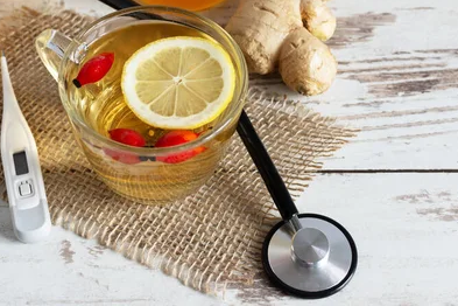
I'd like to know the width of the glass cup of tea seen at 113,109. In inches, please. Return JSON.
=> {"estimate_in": 4.0}
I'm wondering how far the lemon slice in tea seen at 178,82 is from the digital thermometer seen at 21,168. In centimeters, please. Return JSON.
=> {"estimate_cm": 10.5}
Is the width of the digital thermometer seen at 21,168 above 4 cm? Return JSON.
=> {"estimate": false}
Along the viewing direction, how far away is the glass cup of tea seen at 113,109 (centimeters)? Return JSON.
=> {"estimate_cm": 75.7}
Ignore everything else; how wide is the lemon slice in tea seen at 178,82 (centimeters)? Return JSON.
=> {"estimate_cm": 6.2}
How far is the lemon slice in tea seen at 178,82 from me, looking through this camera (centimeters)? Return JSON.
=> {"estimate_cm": 73.5}
